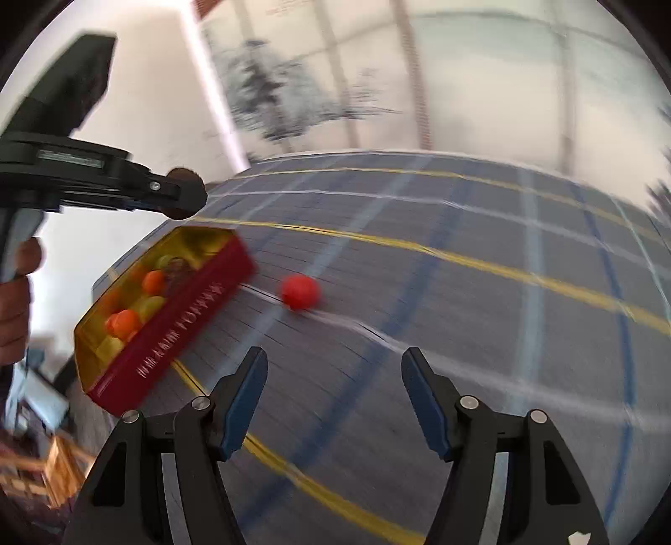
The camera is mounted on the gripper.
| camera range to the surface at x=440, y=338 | 17 cm |
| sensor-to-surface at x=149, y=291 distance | 26 cm |
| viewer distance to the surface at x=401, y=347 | 17 cm |
